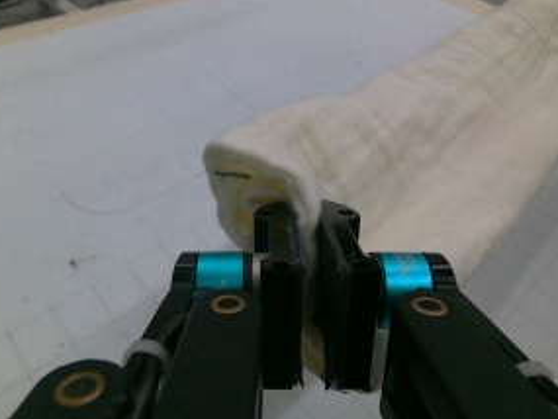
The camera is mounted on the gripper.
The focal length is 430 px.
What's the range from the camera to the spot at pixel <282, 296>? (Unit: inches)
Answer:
3.1 in
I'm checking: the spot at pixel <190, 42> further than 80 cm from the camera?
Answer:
No
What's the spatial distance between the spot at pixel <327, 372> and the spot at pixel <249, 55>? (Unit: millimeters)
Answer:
334 mm
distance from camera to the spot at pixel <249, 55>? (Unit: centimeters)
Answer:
37.3 cm
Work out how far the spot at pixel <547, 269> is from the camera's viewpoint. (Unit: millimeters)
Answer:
240 mm
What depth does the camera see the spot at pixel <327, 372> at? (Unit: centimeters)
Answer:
8.6 cm
